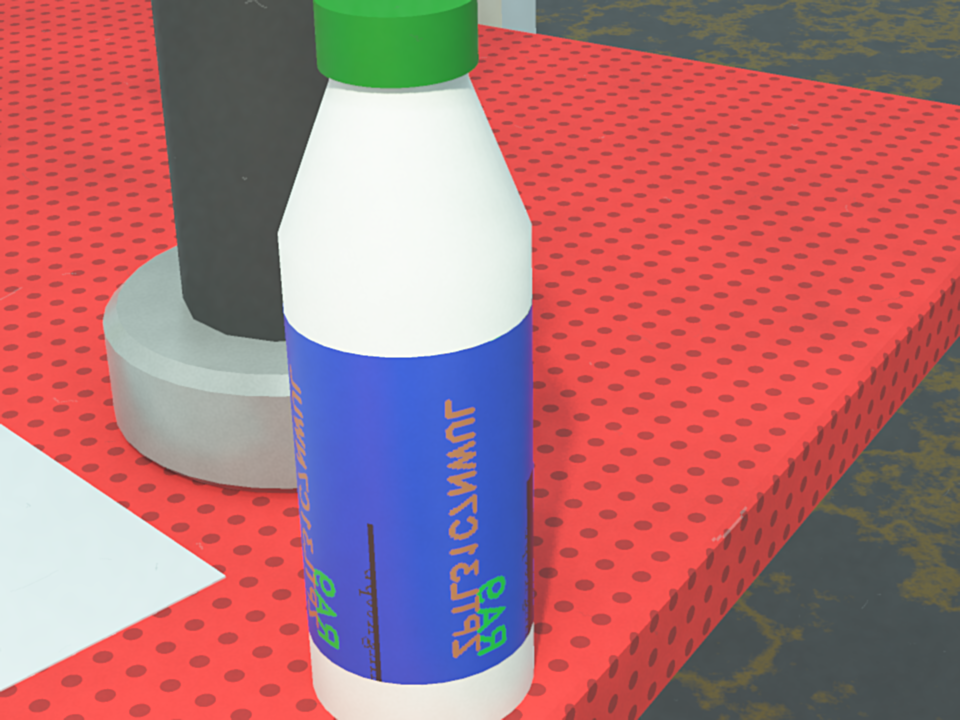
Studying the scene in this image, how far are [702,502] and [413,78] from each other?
0.177m

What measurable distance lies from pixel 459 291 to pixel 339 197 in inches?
1.10

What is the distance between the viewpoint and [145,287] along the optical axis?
1.613 feet

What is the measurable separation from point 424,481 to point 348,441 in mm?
17

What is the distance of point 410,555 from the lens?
35.1 cm

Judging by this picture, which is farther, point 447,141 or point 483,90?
point 483,90

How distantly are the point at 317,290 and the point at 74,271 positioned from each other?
0.904 feet

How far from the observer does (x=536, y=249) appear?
0.594 metres

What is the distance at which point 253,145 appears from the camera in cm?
43.6

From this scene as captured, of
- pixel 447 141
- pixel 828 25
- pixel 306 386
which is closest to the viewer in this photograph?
pixel 447 141

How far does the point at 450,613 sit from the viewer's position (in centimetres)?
35.9

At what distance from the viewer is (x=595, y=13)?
12.037 feet

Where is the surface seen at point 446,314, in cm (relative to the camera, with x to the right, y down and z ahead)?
(-0.6, -0.8, 32.8)

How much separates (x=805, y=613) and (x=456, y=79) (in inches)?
61.56

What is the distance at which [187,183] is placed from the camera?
0.453 m

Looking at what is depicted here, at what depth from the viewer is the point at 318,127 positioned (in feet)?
1.084

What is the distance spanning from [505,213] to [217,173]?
13.2 cm

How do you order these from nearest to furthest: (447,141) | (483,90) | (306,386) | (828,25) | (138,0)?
(447,141)
(306,386)
(483,90)
(138,0)
(828,25)

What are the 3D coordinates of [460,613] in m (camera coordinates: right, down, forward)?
(-0.004, 0.051, 0.360)

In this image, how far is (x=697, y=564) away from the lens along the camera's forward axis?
432 millimetres

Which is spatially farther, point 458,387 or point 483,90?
point 483,90

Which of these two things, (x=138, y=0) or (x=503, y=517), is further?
(x=138, y=0)

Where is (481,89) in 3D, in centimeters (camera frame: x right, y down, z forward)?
(0.1, -11.2, 73.7)
